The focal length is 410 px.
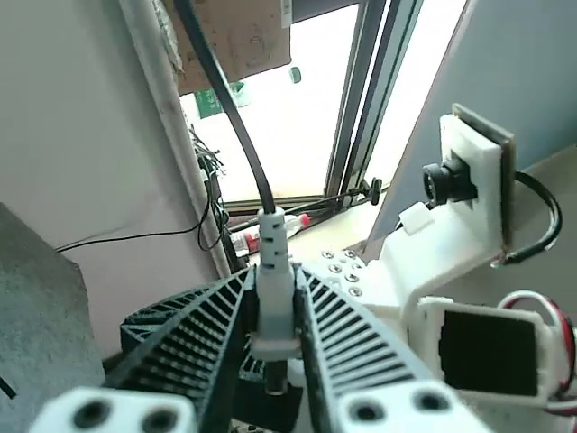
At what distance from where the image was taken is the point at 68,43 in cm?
44.1

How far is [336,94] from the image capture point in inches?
50.86

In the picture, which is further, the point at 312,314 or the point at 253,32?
the point at 253,32

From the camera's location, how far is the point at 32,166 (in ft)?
1.81

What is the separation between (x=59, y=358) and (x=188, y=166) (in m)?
0.32

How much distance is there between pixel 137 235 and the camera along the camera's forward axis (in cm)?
78.5

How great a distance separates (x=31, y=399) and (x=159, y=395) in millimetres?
457

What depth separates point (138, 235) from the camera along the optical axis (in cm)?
78.7

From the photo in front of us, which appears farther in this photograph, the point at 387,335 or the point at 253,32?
the point at 253,32

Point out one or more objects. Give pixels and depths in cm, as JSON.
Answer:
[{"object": "white plug", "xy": [272, 248], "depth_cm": 12.7}]

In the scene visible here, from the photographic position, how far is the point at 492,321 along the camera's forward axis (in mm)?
168

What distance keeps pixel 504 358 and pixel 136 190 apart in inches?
24.79

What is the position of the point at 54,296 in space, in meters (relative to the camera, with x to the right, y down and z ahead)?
(-0.354, 0.119, 0.617)

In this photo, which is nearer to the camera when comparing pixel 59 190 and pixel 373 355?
pixel 373 355

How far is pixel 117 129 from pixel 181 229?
314 mm

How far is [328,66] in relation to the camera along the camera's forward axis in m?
1.17

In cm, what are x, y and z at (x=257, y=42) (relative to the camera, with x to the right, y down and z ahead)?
(-4.6, -25.1, 58.8)

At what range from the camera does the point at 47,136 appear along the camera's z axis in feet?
1.72
